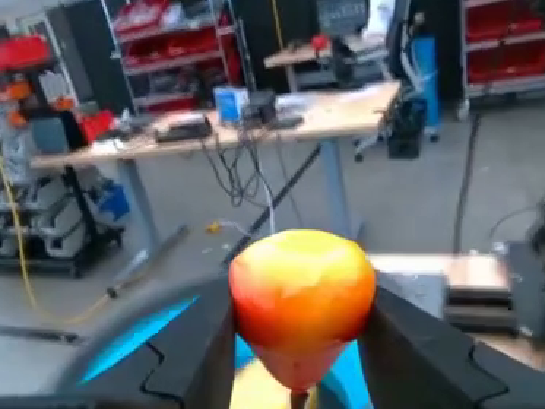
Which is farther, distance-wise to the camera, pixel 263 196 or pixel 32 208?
pixel 263 196

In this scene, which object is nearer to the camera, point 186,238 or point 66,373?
point 66,373

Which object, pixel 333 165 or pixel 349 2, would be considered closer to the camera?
pixel 333 165

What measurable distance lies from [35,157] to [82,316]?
2.879ft

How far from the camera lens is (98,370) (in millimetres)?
290

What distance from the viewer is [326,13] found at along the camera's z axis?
3924 mm

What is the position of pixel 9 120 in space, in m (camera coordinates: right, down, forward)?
(-1.394, -0.444, 2.462)

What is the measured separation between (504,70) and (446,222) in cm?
197.9

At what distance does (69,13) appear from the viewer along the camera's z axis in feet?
15.392

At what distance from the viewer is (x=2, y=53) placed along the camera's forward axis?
2.418m

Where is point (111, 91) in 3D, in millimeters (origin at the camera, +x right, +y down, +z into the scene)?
(-1665, -1168, 4877)

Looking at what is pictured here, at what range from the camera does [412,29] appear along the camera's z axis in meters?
3.733

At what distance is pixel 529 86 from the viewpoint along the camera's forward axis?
3.850 m

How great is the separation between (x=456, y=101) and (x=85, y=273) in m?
3.193

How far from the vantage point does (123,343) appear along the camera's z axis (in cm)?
30.8

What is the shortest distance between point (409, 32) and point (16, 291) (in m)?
3.224

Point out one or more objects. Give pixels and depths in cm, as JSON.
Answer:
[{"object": "small orange-yellow fruit", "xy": [298, 298], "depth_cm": 8.9}]

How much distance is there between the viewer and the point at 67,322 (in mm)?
2373
